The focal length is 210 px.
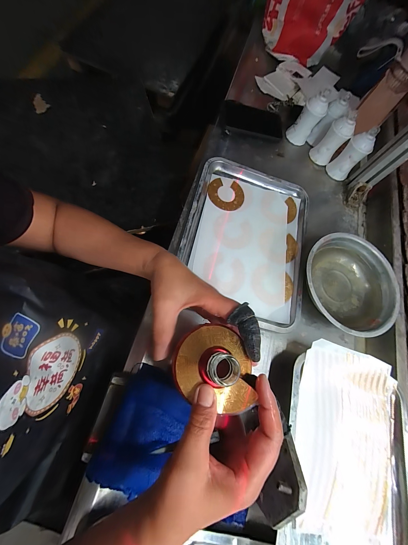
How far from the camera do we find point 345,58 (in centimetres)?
74.2

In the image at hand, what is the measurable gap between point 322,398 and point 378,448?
0.115 m

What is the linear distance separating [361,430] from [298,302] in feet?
0.712

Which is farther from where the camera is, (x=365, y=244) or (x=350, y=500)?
(x=365, y=244)

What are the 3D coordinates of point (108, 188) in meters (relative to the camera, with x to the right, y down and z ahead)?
(-0.273, -0.241, 0.602)

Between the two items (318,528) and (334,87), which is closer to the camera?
(318,528)

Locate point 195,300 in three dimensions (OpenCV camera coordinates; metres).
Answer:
(-0.009, 0.030, 0.227)

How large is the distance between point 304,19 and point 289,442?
1.006m

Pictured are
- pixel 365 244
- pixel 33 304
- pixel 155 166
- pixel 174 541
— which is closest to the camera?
pixel 174 541

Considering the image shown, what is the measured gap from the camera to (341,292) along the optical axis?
1.475ft

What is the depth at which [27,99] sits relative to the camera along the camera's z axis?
67.6 centimetres

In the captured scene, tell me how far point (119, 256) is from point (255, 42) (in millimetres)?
915

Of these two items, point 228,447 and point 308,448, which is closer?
point 228,447

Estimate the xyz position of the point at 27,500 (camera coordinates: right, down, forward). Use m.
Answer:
(-0.245, 0.316, 0.292)

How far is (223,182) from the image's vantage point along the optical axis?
1.577ft

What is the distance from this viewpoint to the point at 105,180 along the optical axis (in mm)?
606

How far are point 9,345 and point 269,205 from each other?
491 millimetres

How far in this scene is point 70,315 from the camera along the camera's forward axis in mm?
259

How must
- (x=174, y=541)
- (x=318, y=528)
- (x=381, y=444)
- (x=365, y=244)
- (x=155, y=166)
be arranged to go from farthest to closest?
(x=155, y=166), (x=365, y=244), (x=381, y=444), (x=318, y=528), (x=174, y=541)

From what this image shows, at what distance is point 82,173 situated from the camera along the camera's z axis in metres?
0.612

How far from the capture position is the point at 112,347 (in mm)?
347

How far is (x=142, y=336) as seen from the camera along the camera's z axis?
0.357m

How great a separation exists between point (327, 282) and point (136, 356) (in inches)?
16.04
